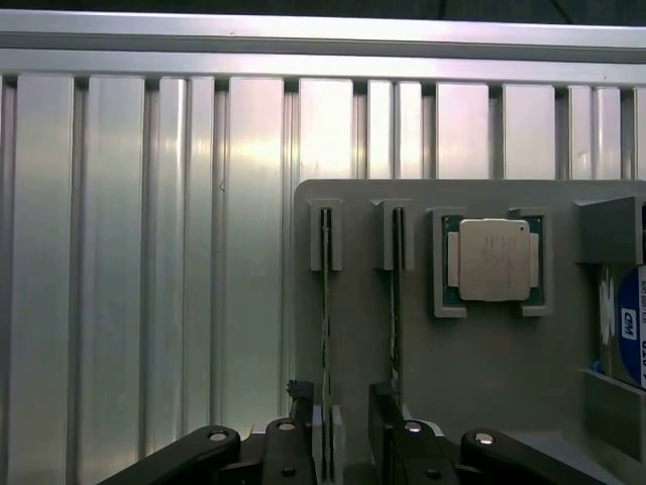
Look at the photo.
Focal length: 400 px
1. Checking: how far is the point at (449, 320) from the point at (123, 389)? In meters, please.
Roughly 0.19 m
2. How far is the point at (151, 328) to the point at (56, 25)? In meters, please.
Roughly 0.18 m
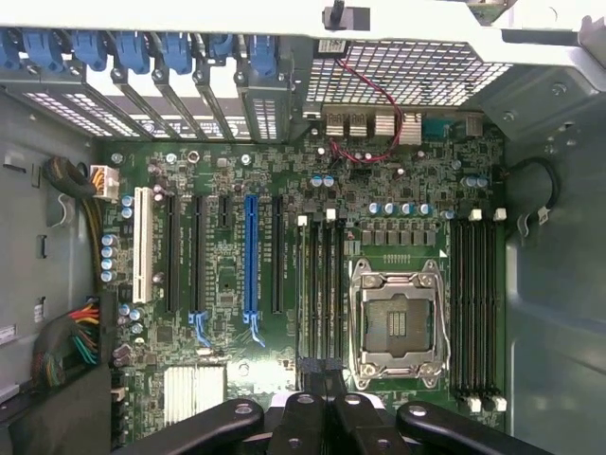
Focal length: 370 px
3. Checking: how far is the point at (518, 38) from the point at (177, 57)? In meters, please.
Roughly 0.16 m
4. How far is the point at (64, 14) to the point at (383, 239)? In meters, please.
Roughly 0.24 m
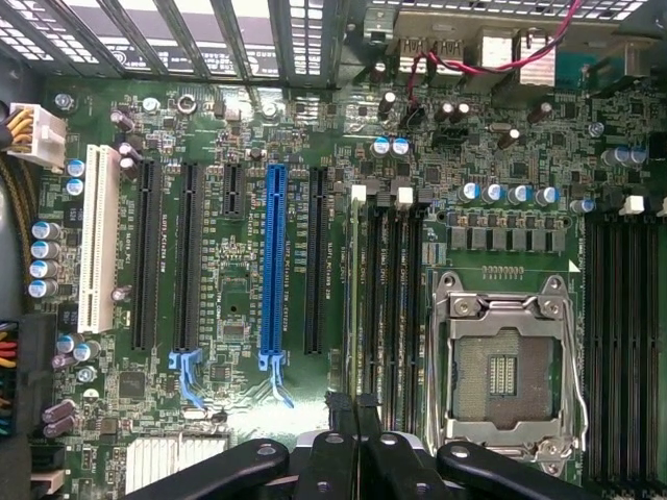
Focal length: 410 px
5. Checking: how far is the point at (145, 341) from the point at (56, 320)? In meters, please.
Roughly 0.04 m
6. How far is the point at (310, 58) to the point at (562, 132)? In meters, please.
Roughly 0.14 m
